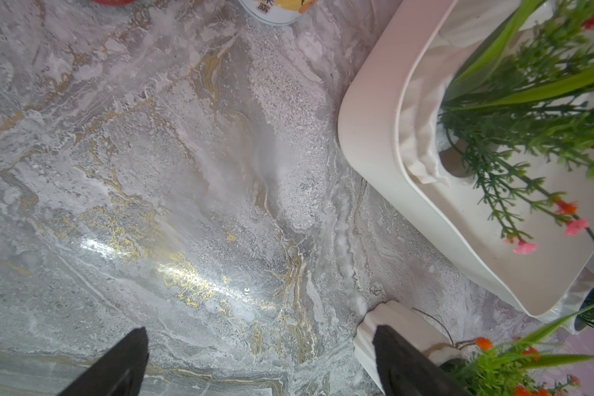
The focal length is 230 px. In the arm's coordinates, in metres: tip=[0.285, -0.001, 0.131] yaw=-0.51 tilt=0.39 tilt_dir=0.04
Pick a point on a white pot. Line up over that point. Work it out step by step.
White pot: at (530, 280)
Spot straight below the gripper: (216, 230)
Offset right in the image ≈ 0.386 m
Offset up in the image ≈ -0.094 m
Image right, in the arm's axes = (cos(yaw), sin(yaw)) = (cos(-0.51), sin(-0.51)) = (0.873, -0.488)
Image up, in the arm's axes = (-sin(yaw), cos(yaw)) = (0.488, 0.873)
Move = offset right × image right + offset up × image up = 0.386 × (0.873, -0.488) + (-0.094) × (0.488, 0.873) = (0.291, -0.270) m
Goal = tip + move = (0.285, -0.001) + (0.291, -0.270) = (0.576, -0.271) m
Length of the move = √(0.291² + (-0.270)²) = 0.397 m
Lined up before the move (within 0.02 m)? 0.397 ≥ 0.02, so no
